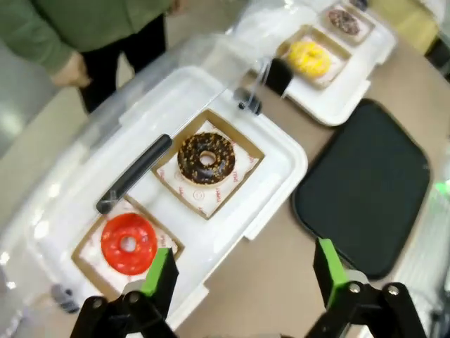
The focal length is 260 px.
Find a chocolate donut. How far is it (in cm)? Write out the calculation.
Position in the image: (211, 144)
Opposite edges: (179, 164), (234, 153)
Size in the image = sqrt((234 - 179)^2 + (164 - 153)^2) = 56 px
Real size ≈ 9.0 cm
Depth = focal length * real size / size in the image = 260 * 9.0 / 56 = 41.8 cm
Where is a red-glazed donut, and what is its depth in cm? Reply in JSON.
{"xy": [127, 227], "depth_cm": 35.7}
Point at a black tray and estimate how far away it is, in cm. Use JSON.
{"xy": [360, 196], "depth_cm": 43.7}
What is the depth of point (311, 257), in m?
0.40
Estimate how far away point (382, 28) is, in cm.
55.7
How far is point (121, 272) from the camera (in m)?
0.34
